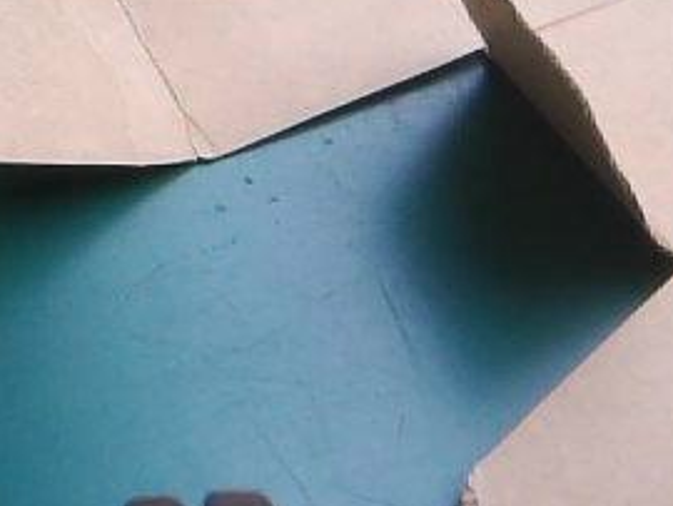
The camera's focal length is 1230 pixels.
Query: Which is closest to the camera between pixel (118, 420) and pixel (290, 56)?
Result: Of pixel (290, 56) and pixel (118, 420), the one nearer the lens is pixel (118, 420).
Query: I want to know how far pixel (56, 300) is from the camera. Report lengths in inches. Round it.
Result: From where the picture was taken, pixel (56, 300) is about 14 inches away.
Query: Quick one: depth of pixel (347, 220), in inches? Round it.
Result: In camera coordinates, pixel (347, 220) has a depth of 15 inches.
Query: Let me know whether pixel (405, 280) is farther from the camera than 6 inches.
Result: yes
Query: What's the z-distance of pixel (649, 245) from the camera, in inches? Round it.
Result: Measured from the camera, pixel (649, 245) is 15 inches away.
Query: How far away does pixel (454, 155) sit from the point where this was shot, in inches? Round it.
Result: The camera is separated from pixel (454, 155) by 15 inches.
